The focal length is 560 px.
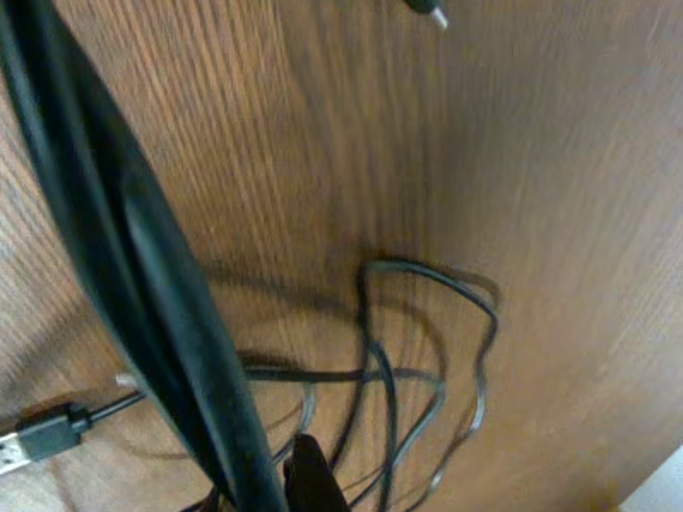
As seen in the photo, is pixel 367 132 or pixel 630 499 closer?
pixel 367 132

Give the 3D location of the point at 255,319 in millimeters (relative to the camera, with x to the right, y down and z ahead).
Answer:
(-29, 21, 187)

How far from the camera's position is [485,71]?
0.155 meters

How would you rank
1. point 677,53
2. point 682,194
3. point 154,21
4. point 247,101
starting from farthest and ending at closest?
point 682,194 → point 677,53 → point 247,101 → point 154,21

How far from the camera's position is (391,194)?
0.173 m

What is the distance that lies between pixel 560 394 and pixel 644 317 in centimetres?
7.5

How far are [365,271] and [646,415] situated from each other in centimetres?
44.7

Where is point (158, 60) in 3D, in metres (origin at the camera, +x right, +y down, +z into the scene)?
(-0.038, -0.041, 0.113)

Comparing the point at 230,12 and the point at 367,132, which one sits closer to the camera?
the point at 230,12

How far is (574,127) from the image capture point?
0.189 m

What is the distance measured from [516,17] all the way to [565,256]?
128 millimetres

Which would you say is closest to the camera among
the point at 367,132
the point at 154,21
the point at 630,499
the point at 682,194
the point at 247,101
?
the point at 154,21

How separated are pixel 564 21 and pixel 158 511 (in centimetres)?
25.8

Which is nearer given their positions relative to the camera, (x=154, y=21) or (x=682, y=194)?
(x=154, y=21)

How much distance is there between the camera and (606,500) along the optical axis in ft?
2.697

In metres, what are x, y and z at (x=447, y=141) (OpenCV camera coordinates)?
(0.031, -0.034, 0.167)

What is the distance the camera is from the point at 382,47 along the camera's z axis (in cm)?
13.6

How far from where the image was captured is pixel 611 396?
1.422 feet

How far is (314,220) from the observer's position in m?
0.166

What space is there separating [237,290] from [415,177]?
6.5cm

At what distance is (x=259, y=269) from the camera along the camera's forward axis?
0.170 m

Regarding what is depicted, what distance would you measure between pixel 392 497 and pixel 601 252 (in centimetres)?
22.9

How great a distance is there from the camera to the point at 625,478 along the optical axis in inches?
29.07
